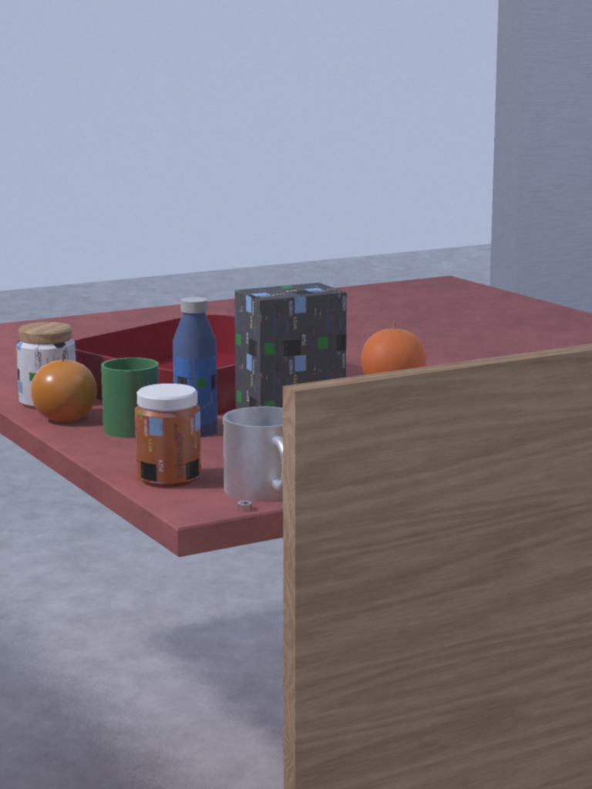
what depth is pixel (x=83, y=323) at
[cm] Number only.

247

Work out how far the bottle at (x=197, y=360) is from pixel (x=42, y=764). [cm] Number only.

100

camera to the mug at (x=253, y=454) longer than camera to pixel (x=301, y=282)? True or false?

false

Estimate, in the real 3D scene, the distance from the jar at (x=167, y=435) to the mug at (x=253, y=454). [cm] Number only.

10

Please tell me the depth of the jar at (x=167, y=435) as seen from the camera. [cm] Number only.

165

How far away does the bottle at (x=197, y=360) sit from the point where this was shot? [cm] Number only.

183

